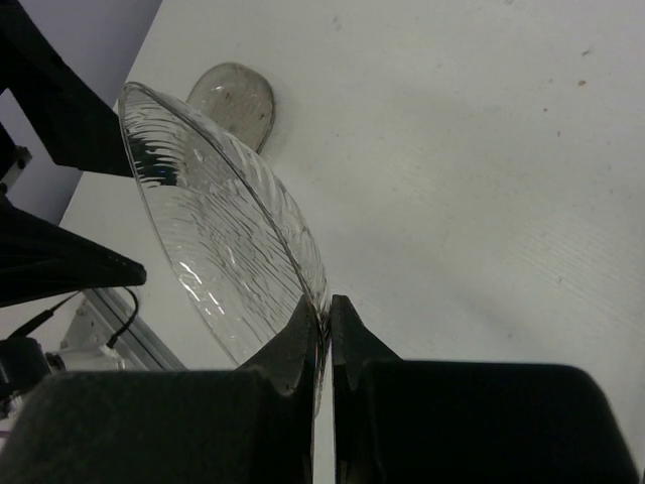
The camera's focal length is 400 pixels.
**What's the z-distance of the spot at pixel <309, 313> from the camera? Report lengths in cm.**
12.1 centimetres

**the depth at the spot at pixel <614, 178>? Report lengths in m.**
0.327 metres

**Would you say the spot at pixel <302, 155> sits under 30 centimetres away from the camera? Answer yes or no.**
no

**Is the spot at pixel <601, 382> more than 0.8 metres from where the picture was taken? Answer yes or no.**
no

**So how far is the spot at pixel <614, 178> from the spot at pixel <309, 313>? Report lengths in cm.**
32.8 centimetres

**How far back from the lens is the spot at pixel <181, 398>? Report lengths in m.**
0.033 metres

